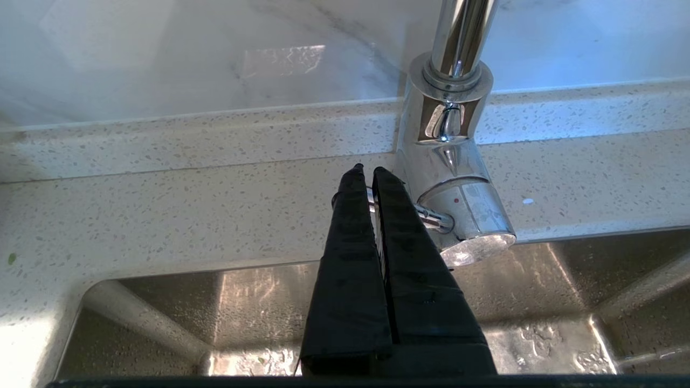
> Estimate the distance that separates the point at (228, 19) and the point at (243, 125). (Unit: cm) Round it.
9
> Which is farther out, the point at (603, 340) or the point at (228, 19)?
point at (603, 340)
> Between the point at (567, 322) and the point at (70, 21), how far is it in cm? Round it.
54
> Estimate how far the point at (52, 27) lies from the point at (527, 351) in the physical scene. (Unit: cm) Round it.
51
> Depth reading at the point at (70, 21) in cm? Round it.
22
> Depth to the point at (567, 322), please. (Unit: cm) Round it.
40
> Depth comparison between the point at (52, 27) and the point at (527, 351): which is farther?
point at (527, 351)
